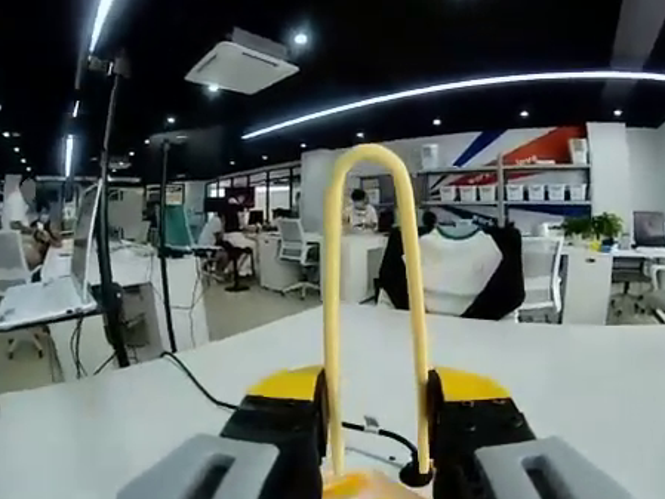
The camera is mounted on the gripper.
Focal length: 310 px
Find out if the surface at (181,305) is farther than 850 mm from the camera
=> Yes.
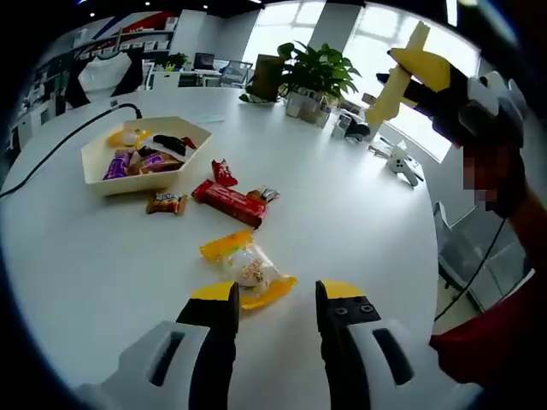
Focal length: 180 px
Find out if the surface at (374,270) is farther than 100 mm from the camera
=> Yes.
